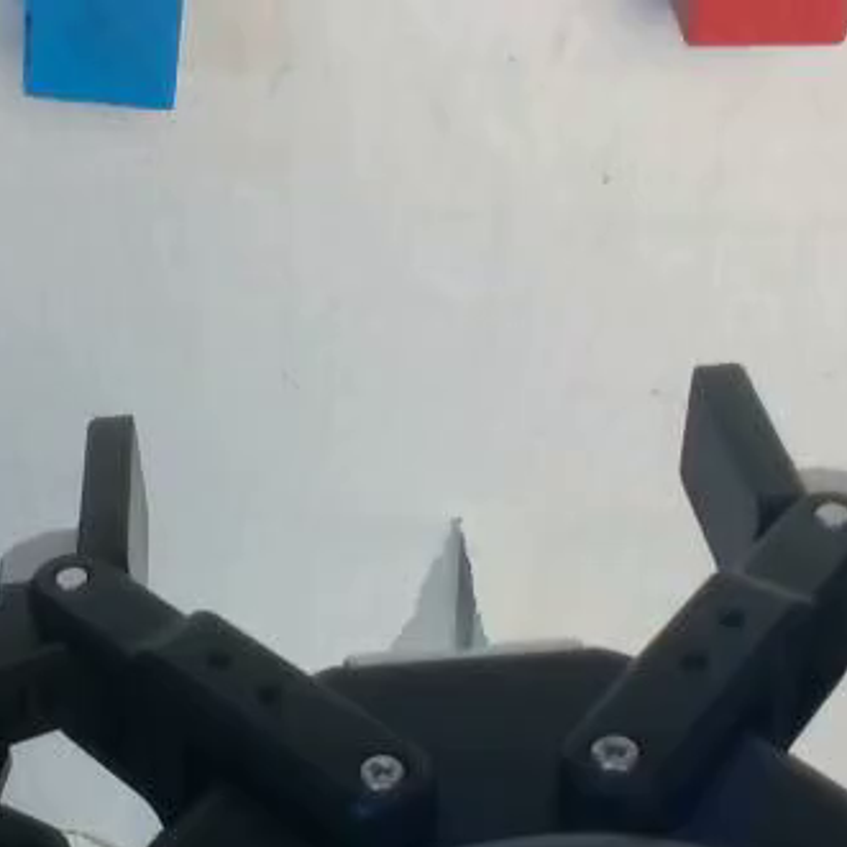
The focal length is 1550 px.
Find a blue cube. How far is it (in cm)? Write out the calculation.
Position in the image: (90, 49)
Edge pixels: (26, 55), (177, 55)
Apparent size = 177 - 26 = 151 px
Real size ~ 4.8 cm
Distance from the camera = focal length * real size / apparent size = 1550 * 4.8 / 151 = 49.3 cm
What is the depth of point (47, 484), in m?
0.691
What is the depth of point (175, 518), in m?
0.703
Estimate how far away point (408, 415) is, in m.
0.660
